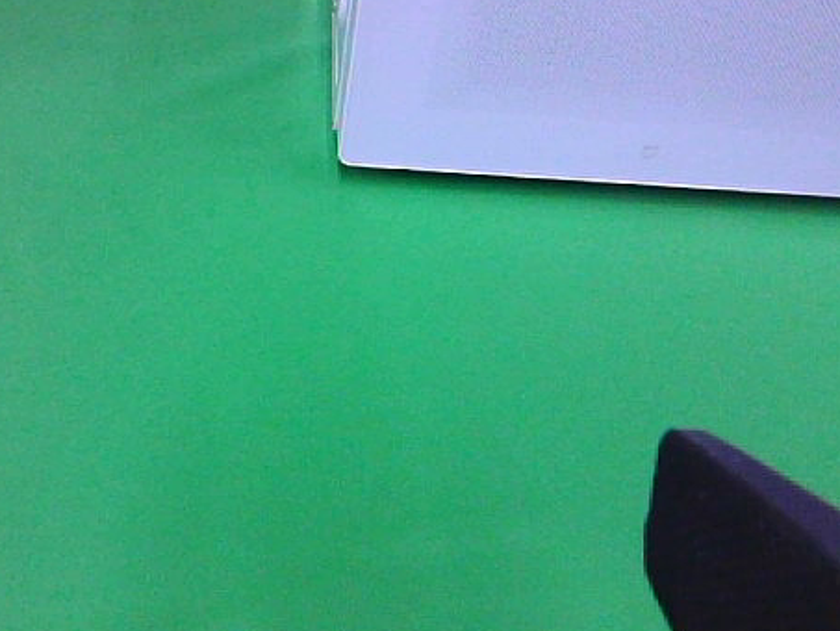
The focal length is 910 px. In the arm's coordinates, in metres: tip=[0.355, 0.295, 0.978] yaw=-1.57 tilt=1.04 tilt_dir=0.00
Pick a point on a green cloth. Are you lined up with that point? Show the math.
Green cloth: at (292, 431)
Going straight down, the gripper lands: below the picture
Offset right in the picture ≈ 0.003 m
Offset up in the picture ≈ 0.141 m
Picture right, in the arm's axes = (cos(yaw), sin(yaw)) = (cos(-1.57), sin(-1.57)) = (0.001, -1.000)
Picture up, in the arm's axes = (-sin(yaw), cos(yaw)) = (1.000, 0.001)
Move = offset right * picture right + offset up * picture up = 0.003 * (0.001, -1.000) + 0.141 * (1.000, 0.001) = (0.141, -0.003) m
Goal = tip + move = (0.355, 0.295) + (0.141, -0.003) = (0.496, 0.292) m
Distance to move = sqrt(0.141^2 + (-0.003)^2) = 0.141 m
Lined up (within 0.02 m)? 0.141 >= 0.02, so no
